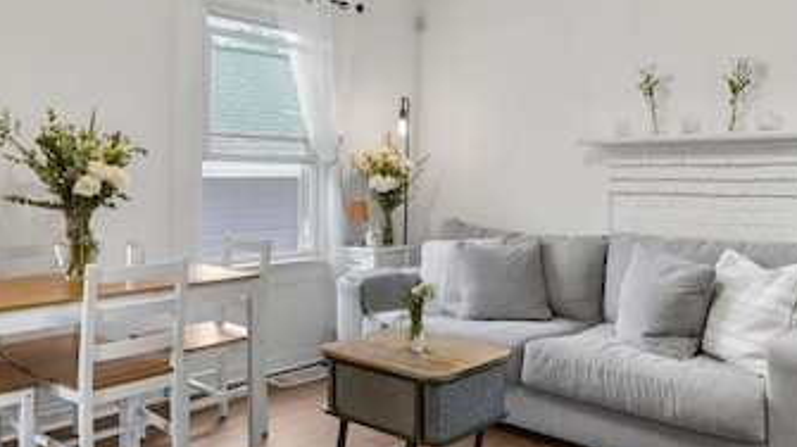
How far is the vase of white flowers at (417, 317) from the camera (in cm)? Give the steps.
Opposite edges: (421, 281), (412, 352)
Physical size ≈ 23.9 cm
Size in the image = √((421 - 412)² + (352 - 281)²) = 72 px
Focal length ≈ 730 px
Depth = focal length · physical size / size in the image = 730 · 23.9 / 72 = 242.3 cm
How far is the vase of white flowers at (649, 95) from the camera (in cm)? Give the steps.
Opposite edges: (654, 64), (653, 134)
Physical size ≈ 39.5 cm
Size in the image = √((654 - 653)² + (134 - 64)²) = 70 px
Depth = focal length · physical size / size in the image = 730 · 39.5 / 70 = 411.9 cm
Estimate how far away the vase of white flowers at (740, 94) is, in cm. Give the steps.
Opposite edges: (752, 58), (728, 130)
Physical size ≈ 39.3 cm
Size in the image = √((752 - 728)² + (130 - 58)²) = 76 px
Depth = focal length · physical size / size in the image = 730 · 39.3 / 76 = 377.5 cm
